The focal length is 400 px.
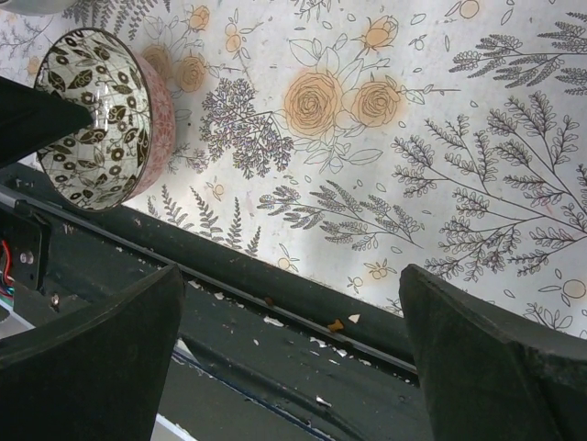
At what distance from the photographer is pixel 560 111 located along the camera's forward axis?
18.6cm

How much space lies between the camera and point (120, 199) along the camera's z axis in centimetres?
26.1

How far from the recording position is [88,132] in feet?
1.00

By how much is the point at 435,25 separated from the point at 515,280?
13.9cm

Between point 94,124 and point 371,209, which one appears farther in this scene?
point 94,124

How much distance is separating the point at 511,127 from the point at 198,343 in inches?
9.89

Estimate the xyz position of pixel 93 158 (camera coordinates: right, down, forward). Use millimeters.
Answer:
(-154, -48, 304)

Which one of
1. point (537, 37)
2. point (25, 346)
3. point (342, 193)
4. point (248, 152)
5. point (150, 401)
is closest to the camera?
point (25, 346)

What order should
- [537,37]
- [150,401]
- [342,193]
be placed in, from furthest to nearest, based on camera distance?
[342,193]
[537,37]
[150,401]

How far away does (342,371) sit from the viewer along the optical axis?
0.24 meters

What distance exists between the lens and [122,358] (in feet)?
0.32

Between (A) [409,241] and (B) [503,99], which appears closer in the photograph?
(B) [503,99]

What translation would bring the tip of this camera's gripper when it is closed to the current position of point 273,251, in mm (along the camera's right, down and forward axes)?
(-12, 1, 118)

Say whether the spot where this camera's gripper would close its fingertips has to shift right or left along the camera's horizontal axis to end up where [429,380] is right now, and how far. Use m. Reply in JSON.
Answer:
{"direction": "right", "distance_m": 0.042}

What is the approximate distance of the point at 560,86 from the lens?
185 millimetres

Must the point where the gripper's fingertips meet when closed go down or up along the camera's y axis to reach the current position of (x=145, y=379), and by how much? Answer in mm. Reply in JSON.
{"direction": "down", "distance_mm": 25}

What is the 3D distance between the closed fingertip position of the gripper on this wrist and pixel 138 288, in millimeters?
56

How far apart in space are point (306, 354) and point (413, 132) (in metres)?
0.15

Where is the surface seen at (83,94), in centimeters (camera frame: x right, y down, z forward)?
(-15.7, -9.4, 29.5)

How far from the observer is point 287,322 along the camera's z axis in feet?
0.87

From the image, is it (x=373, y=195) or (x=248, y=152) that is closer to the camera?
(x=373, y=195)

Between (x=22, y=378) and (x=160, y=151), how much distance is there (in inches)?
8.04

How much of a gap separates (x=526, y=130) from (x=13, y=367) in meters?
0.22

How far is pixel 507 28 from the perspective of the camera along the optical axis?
0.639 ft

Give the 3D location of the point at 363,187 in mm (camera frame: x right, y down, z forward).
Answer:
(41, -19, 234)

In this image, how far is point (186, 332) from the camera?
12.11 inches

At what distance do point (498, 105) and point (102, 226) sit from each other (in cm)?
32.7
